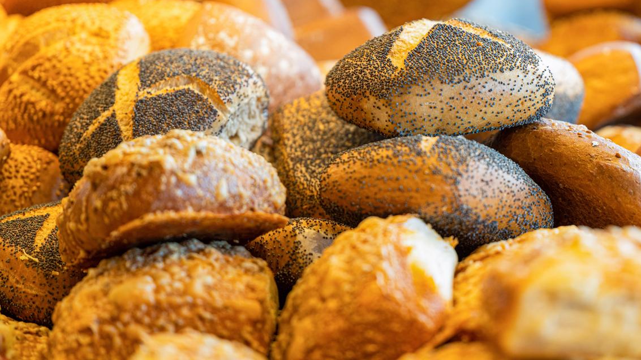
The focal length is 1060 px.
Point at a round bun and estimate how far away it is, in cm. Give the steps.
Position in the image: (439, 80)
Edges: (325, 83), (551, 78)
Apparent size = √((551 − 325)² + (83 − 78)²) = 226 px
True size ≈ 10.3 cm
Depth = focal length × true size ÷ apparent size = 1060 × 10.3 ÷ 226 = 48.3 cm
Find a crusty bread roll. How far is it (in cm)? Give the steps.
Position in the image: (437, 191)
Edges: (322, 173), (549, 204)
Apparent size = √((549 − 322)² + (204 − 173)²) = 229 px
True size ≈ 9.7 cm
Depth = focal length × true size ÷ apparent size = 1060 × 9.7 ÷ 229 = 44.9 cm
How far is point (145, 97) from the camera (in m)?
0.503
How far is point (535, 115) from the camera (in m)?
0.499
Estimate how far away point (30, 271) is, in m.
0.476
